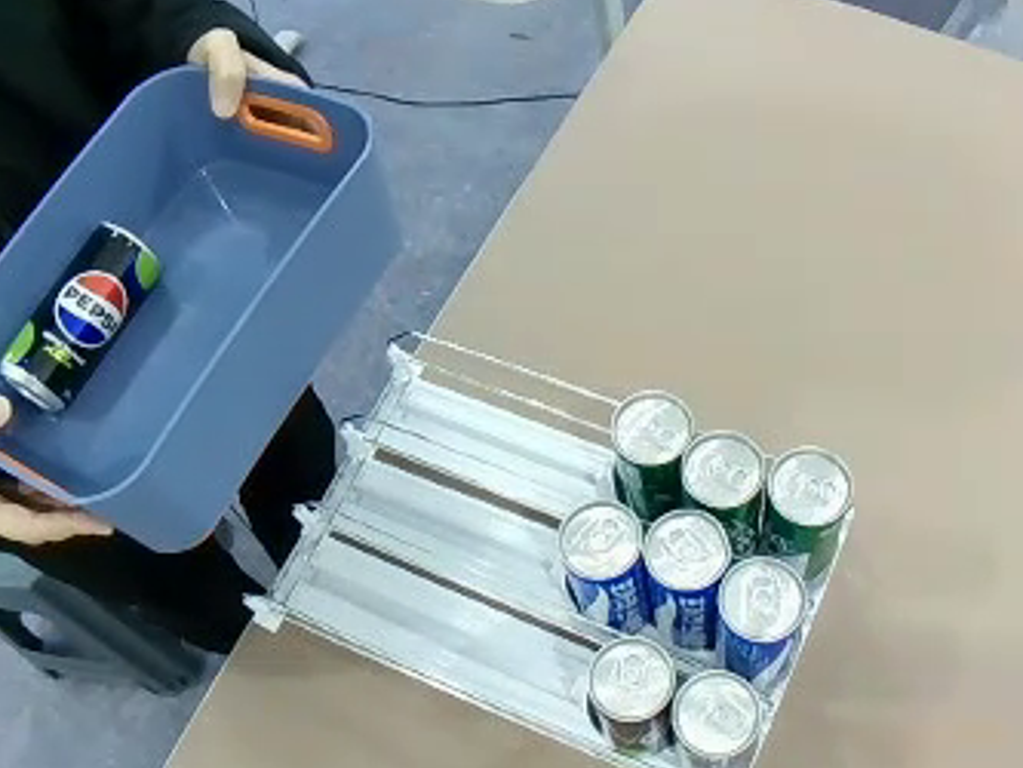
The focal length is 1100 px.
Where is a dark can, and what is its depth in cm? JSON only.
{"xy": [628, 692], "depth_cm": 63.5}
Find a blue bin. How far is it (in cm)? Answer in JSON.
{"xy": [268, 216], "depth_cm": 70.4}
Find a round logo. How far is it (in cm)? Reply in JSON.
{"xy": [90, 308], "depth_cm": 63.8}
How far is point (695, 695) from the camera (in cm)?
62.6
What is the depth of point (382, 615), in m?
0.808
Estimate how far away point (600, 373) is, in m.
0.866
